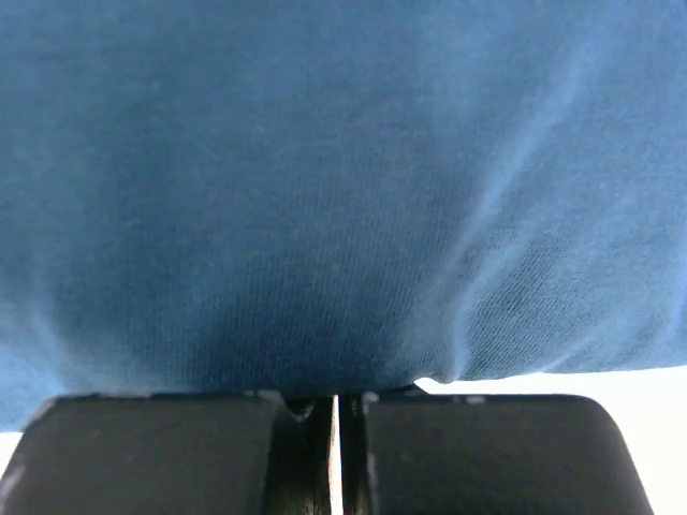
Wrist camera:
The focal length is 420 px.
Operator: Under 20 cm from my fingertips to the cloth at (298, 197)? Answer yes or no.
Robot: Yes.
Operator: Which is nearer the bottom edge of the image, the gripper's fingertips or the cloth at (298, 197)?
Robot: The gripper's fingertips.
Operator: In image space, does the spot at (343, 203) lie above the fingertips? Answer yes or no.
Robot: Yes.
